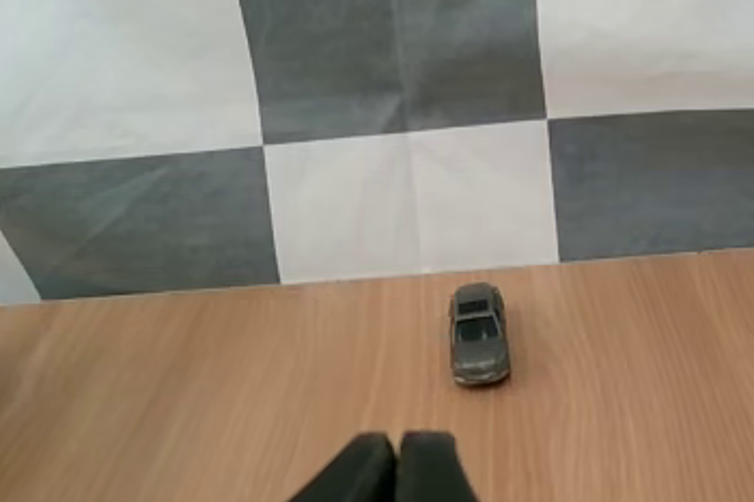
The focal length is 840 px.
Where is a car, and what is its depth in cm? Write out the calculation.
Location: (481, 360)
Endpoints: (451, 335), (505, 332)
Size in the image = sqrt((505 - 451)^2 + (335 - 332)^2) = 54 px
Actual size: about 2.4 cm
Depth = focal length * actual size / size in the image = 840 * 2.4 / 54 = 37.3 cm
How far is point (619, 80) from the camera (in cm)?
43.6
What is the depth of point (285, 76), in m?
0.446
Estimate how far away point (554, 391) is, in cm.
36.6
